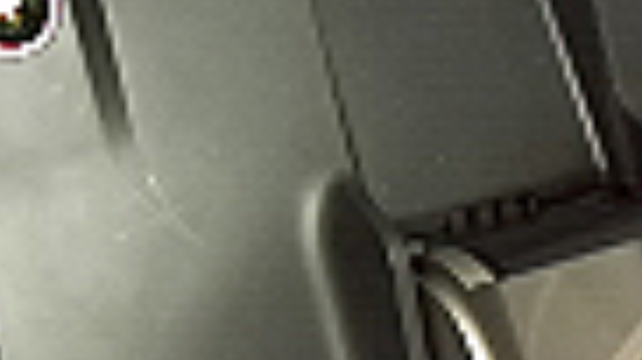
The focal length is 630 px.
farther from viewpoint point (x=24, y=229) vs point (x=419, y=10) ... point (x=419, y=10)
deeper of point (x=356, y=314) and point (x=539, y=292) ... point (x=356, y=314)
sensor-to-point (x=469, y=130) distance ... 0.45 m
distance point (x=419, y=10) to point (x=539, y=292) ... 0.25 m
point (x=419, y=307) distance to camera ... 0.34 m
camera range to point (x=363, y=222) ... 0.36 m
